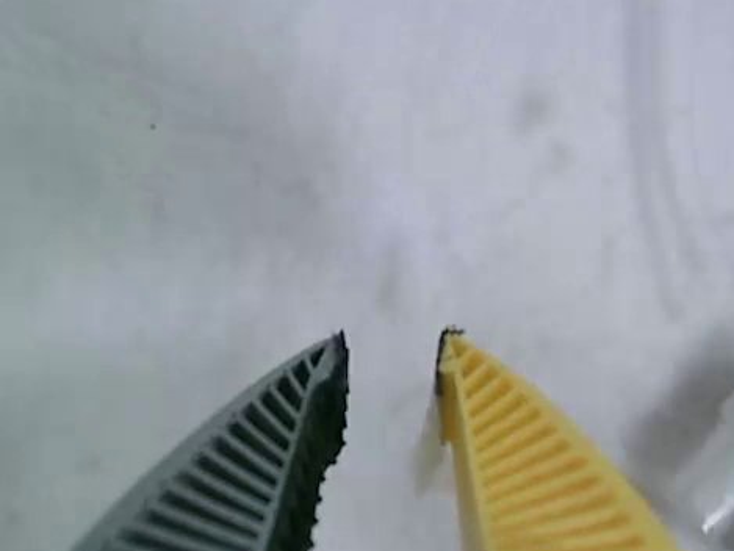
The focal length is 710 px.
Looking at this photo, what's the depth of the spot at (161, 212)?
0.178 m

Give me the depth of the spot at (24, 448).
0.176 m

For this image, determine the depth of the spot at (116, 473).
0.178 m

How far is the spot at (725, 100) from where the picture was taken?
0.185 m

